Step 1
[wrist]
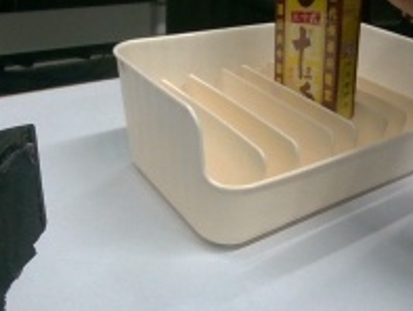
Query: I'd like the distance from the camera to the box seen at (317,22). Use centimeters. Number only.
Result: 29.9
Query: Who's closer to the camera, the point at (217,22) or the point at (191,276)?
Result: point at (191,276)
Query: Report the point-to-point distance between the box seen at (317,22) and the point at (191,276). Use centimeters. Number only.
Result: 18.1
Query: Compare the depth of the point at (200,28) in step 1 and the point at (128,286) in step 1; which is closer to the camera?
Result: point at (128,286) in step 1
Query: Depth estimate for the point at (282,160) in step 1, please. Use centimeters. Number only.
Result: 27.4
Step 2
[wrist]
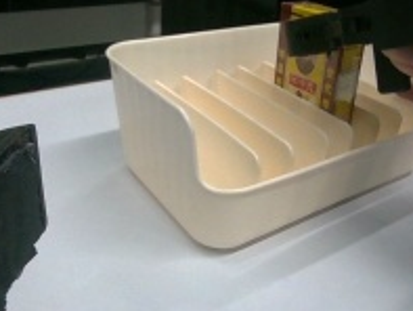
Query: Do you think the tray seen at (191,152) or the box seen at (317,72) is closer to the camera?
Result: tray
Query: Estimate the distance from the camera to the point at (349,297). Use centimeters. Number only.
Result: 25.1
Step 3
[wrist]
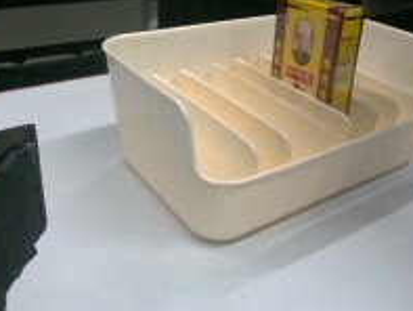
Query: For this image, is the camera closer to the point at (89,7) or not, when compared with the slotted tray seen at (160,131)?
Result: no
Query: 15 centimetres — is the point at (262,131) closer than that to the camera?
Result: no
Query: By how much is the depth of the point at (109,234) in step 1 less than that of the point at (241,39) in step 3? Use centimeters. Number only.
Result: 9.1
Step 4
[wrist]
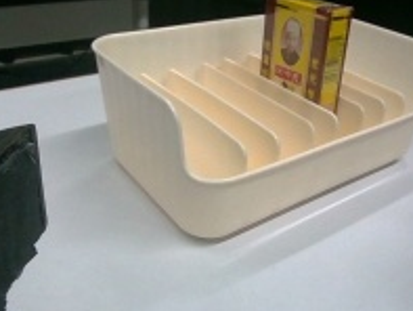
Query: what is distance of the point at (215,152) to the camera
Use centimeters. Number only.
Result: 27.5
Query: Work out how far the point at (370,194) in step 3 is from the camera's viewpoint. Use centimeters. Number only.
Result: 32.8
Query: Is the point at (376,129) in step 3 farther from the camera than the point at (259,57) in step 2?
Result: no
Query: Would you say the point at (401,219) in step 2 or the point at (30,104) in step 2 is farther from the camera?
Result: point at (30,104) in step 2
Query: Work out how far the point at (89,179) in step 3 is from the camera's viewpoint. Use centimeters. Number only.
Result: 32.8
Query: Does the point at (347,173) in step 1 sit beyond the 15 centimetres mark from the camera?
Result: yes
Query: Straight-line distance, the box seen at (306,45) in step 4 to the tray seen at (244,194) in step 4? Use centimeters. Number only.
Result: 11.2
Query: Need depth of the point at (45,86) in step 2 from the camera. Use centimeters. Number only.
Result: 201.8
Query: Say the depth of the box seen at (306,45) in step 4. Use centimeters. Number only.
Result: 29.8
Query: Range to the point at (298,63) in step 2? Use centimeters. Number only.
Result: 31.9
